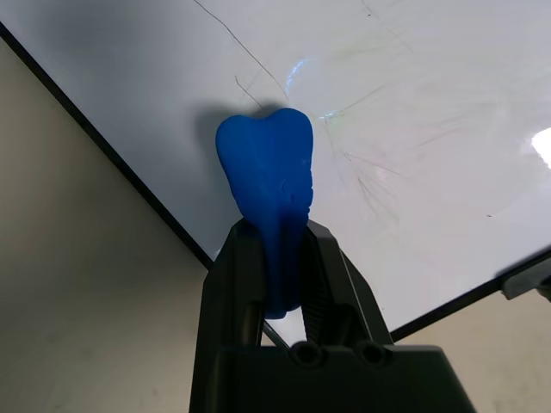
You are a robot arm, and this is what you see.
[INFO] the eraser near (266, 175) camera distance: 11.7 cm.
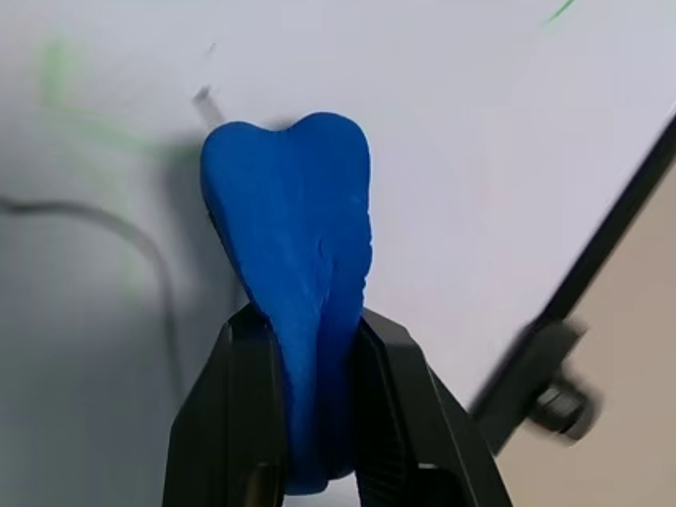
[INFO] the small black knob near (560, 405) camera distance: 17.1 cm.
